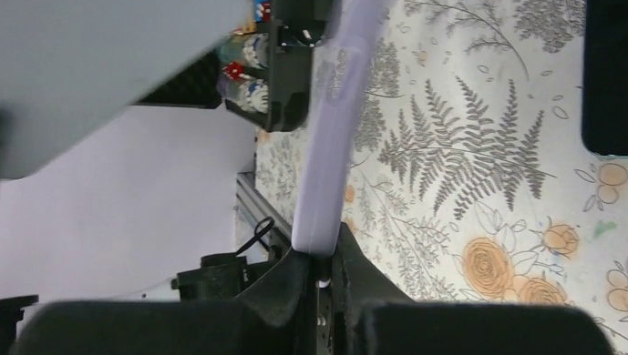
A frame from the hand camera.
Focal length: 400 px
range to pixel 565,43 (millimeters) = 199
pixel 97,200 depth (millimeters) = 679
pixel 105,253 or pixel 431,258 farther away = pixel 105,253
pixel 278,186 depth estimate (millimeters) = 581
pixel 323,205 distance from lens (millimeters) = 102
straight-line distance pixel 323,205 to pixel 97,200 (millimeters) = 687
